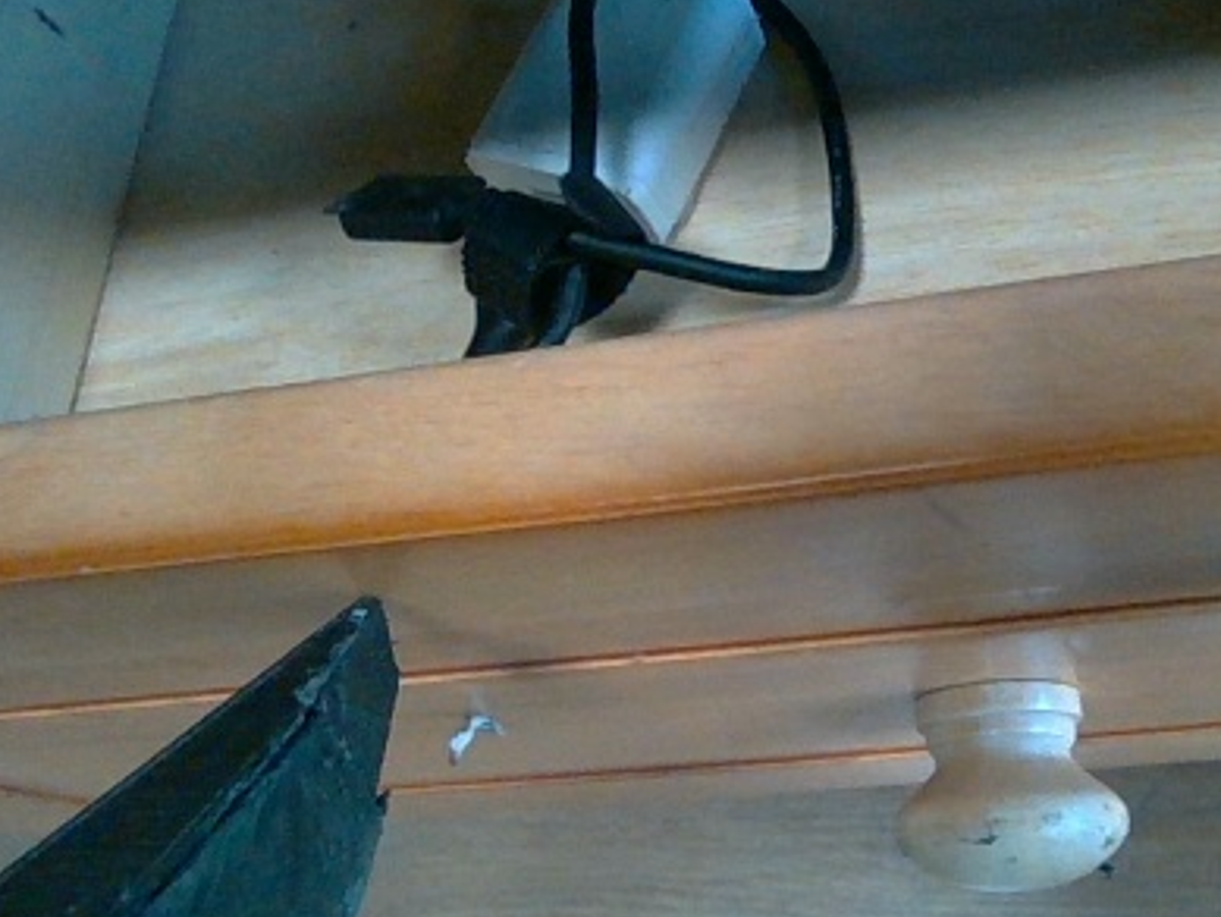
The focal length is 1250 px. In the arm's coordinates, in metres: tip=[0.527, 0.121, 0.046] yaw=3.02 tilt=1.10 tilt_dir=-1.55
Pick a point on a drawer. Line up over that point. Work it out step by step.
Drawer: pixel (717, 425)
Going straight down, the gripper lands at: (880, 627)
Offset right in the picture ≈ -0.007 m
Offset up in the picture ≈ 0.007 m
Picture right, in the arm's axes = (cos(yaw), sin(yaw)) = (cos(3.02), sin(3.02)) = (-0.993, 0.121)
Picture up, in the arm's axes = (-sin(yaw), cos(yaw)) = (-0.121, -0.993)
Move = offset right * picture right + offset up * picture up = -0.007 * (-0.993, 0.121) + 0.007 * (-0.121, -0.993) = (0.006, -0.008) m
New position = tip + move = (0.527, 0.121) + (0.006, -0.008) = (0.533, 0.113) m
Distance to move = sqrt(0.006^2 + (-0.008)^2) = 0.010 m
Lined up already (within 0.02 m)? 0.010 < 0.02, so yes
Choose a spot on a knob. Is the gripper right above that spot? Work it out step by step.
Knob: pixel (1009, 783)
Going straight down, the gripper lands at: (880, 627)
Offset right in the picture ≈ 0.006 m
Offset up in the picture ≈ -0.005 m
Picture right, in the arm's axes = (cos(yaw), sin(yaw)) = (cos(3.02), sin(3.02)) = (-0.993, 0.121)
Picture up, in the arm's axes = (-sin(yaw), cos(yaw)) = (-0.121, -0.993)
Move = offset right * picture right + offset up * picture up = 0.006 * (-0.993, 0.121) + (-0.005) * (-0.121, -0.993) = (-0.005, 0.006) m
New position = tip + move = (0.527, 0.121) + (-0.005, 0.006) = (0.522, 0.127) m
Distance to move = sqrt((-0.005)^2 + 0.006^2) = 0.008 m
Lined up (within 0.02 m)? 0.008 < 0.02, so yes
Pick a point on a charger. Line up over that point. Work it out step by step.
Charger: pixel (619, 114)
Going straight down, the gripper lands at: (880, 627)
Offset right in the picture ≈ -0.052 m
Offset up in the picture ≈ 0.111 m
Picture right, in the arm's axes = (cos(yaw), sin(yaw)) = (cos(3.02), sin(3.02)) = (-0.993, 0.121)
Picture up, in the arm's axes = (-sin(yaw), cos(yaw)) = (-0.121, -0.993)
Move = offset right * picture right + offset up * picture up = -0.052 * (-0.993, 0.121) + 0.111 * (-0.121, -0.993) = (0.038, -0.117) m
New position = tip + move = (0.527, 0.121) + (0.038, -0.117) = (0.565, 0.004) m
Distance to move = sqrt(0.038^2 + (-0.117)^2) = 0.123 m
Lined up already (within 0.02 m)? 0.123 >= 0.02, so no
